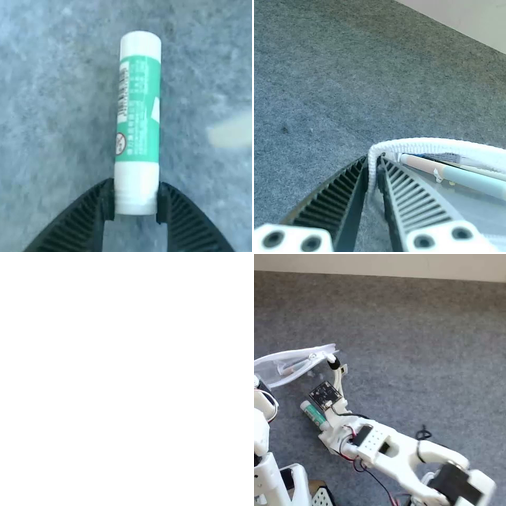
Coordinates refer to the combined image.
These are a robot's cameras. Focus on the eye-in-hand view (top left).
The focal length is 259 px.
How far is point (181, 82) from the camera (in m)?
0.136
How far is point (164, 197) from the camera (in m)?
0.109
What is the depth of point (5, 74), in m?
0.149
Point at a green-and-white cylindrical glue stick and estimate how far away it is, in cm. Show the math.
Position in the image: (139, 115)
Endpoints: (136, 214), (139, 31)
Size in the image = sqrt((139 - 136)**2 + (214 - 31)**2) = 183 px
Physical size ~ 8.1 cm
Distance = focal length * physical size / size in the image = 259 * 8.1 / 183 = 11.5 cm
